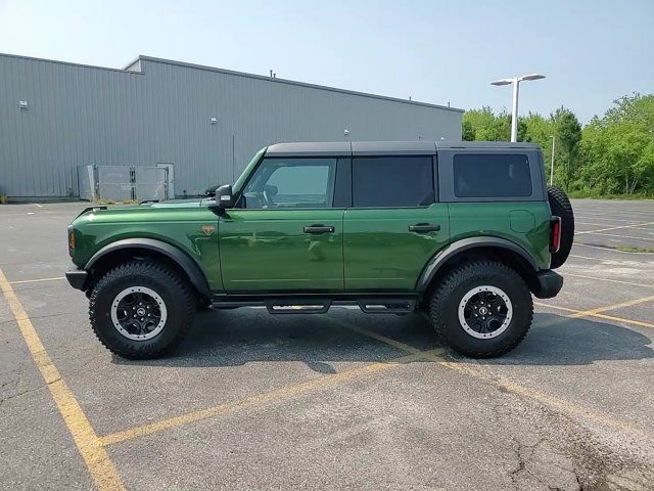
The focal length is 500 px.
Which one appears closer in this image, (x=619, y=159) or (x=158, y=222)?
(x=158, y=222)

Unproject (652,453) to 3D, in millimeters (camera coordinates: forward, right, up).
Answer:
(2918, 1913, -1223)

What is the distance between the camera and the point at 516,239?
4.46 m

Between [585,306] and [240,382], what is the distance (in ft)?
15.7

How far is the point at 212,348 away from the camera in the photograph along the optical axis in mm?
4809

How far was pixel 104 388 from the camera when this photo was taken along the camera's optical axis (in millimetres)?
3852

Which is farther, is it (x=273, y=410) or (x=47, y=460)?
(x=273, y=410)

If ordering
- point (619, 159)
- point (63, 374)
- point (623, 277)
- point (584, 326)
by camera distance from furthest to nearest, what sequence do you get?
point (619, 159)
point (623, 277)
point (584, 326)
point (63, 374)

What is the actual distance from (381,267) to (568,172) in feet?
187

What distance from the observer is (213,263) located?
14.7ft

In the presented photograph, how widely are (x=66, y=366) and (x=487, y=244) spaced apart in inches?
151

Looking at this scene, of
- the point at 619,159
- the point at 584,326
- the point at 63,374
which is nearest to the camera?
the point at 63,374

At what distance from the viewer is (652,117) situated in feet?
196

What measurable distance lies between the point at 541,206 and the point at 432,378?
6.12 ft

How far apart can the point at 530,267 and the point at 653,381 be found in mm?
1298

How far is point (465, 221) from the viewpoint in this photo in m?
4.45

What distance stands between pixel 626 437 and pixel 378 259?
2235 mm

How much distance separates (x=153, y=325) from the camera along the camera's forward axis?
4.51 metres

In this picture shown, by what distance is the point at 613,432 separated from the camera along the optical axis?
3.18 meters

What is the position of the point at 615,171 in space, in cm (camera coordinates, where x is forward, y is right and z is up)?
(5384, 3132, 804)

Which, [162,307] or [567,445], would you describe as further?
[162,307]

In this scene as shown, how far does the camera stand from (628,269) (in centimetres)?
945

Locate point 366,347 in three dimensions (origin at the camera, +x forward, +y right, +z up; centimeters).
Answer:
(482, 38, -99)
